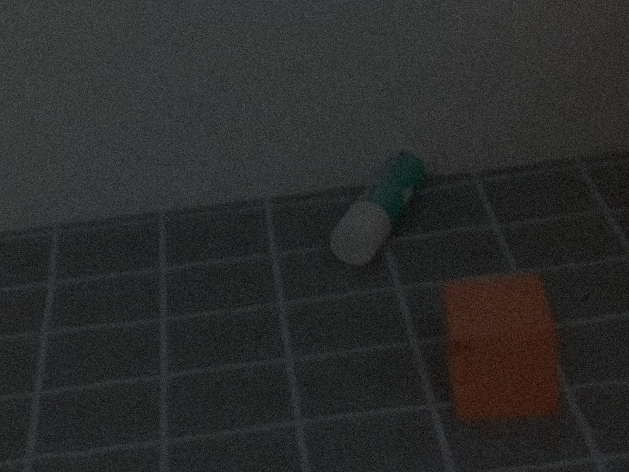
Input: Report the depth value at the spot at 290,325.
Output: around 57.2 centimetres
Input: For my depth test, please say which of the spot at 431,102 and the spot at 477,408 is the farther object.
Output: the spot at 431,102
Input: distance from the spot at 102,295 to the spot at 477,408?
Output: around 18.6 centimetres
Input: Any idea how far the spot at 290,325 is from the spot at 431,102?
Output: around 14.2 centimetres
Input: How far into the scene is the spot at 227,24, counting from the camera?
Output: around 61.9 centimetres
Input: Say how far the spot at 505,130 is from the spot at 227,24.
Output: around 14.3 centimetres
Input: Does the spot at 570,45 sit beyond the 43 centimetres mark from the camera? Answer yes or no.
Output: yes
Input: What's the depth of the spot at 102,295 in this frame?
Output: around 60.8 centimetres
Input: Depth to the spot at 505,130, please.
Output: around 66.2 centimetres
